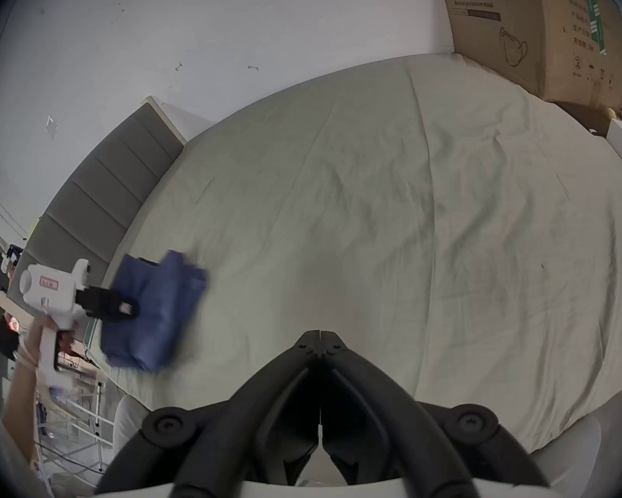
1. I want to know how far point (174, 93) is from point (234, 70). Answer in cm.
Looks like 36.8 cm.
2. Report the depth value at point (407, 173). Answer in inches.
Depth: 11.1 in.
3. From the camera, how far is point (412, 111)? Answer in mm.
366 mm, roughly.
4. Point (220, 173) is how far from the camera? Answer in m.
It's 0.524 m away.
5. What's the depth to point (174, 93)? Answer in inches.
32.4 in from the camera.
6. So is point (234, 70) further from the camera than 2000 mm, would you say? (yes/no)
No
